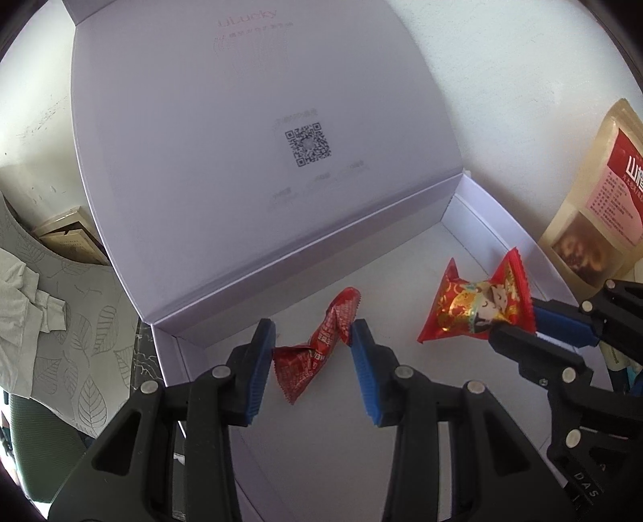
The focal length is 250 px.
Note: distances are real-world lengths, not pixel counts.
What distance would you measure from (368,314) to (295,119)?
12.3 centimetres

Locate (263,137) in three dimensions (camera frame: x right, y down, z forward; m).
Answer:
(-0.023, -0.056, 0.102)

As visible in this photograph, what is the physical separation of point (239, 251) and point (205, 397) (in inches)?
2.60

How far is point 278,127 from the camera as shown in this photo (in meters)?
0.103

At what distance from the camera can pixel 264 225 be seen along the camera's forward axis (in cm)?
11.1

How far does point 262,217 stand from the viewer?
0.109 m

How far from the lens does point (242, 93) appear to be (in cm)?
9.4

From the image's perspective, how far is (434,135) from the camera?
0.437 feet

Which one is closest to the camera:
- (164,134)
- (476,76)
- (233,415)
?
(233,415)

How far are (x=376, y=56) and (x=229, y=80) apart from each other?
9.0cm

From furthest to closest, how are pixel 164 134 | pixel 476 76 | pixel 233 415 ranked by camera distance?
1. pixel 476 76
2. pixel 164 134
3. pixel 233 415

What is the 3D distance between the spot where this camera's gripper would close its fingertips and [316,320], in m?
0.026

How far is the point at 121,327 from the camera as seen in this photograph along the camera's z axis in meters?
0.436

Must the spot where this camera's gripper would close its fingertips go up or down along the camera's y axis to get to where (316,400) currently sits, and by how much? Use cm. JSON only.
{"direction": "down", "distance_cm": 4.8}

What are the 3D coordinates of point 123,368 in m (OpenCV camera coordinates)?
(-0.425, 0.244, 0.388)

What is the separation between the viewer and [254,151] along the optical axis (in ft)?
0.335

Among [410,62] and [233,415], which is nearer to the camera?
[233,415]

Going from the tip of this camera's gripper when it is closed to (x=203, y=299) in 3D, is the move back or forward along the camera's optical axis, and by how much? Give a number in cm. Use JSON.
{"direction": "back", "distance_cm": 2.3}

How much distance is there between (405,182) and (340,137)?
4.6cm

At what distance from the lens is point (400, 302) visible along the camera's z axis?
6.26 inches

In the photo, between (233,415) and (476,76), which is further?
(476,76)

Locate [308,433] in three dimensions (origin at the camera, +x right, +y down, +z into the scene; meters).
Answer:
(-0.004, 0.101, 0.118)

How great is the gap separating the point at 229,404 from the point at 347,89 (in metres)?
0.149

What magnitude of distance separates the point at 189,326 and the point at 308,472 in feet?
0.360

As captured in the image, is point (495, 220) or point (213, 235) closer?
point (213, 235)

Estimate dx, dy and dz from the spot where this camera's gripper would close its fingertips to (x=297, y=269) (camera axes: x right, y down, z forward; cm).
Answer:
(-0.8, -2.9, 0.1)

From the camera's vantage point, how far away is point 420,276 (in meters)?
0.168
